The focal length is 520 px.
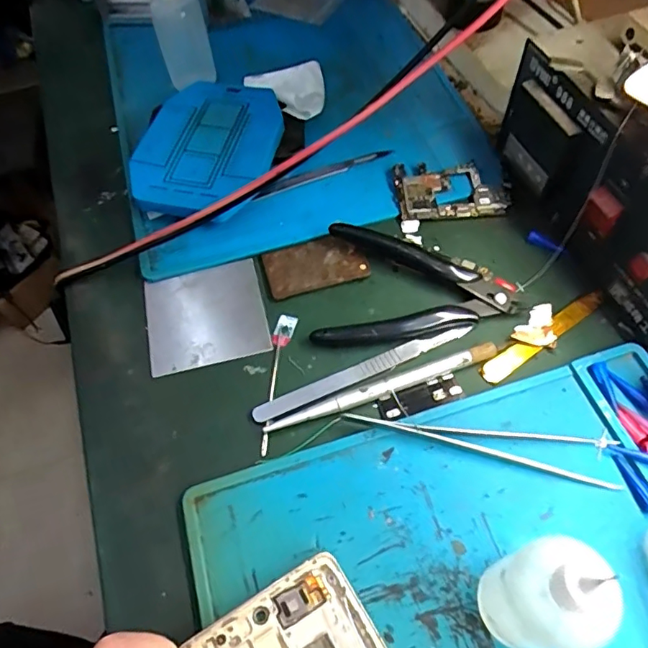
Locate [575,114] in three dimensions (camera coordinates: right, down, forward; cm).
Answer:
(12.8, -10.7, 26.6)

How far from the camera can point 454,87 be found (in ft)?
1.311

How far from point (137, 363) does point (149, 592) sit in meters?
0.117

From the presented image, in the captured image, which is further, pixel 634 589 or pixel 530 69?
pixel 530 69

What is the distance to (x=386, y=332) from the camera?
0.943 feet

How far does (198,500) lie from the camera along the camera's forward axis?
0.812ft

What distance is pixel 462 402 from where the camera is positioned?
268 millimetres

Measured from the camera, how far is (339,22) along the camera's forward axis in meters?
0.430

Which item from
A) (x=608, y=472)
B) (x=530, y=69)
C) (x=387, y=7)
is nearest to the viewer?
(x=608, y=472)

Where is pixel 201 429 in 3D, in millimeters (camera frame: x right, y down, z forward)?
(-63, 54, 270)

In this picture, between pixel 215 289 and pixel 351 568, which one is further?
pixel 215 289

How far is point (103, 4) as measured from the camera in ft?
1.446

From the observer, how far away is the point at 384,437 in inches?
10.23

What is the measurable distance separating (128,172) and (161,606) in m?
0.253

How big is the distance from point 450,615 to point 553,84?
0.264 metres

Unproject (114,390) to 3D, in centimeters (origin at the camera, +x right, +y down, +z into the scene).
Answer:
(-11.3, 3.6, 28.2)

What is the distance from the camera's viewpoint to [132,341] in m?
0.297

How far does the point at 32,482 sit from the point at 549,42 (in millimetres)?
1126

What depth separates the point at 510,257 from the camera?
0.318m

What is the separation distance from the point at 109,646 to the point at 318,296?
0.637 feet

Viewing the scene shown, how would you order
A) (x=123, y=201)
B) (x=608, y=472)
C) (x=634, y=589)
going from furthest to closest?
1. (x=123, y=201)
2. (x=608, y=472)
3. (x=634, y=589)

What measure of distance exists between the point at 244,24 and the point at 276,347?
0.994ft
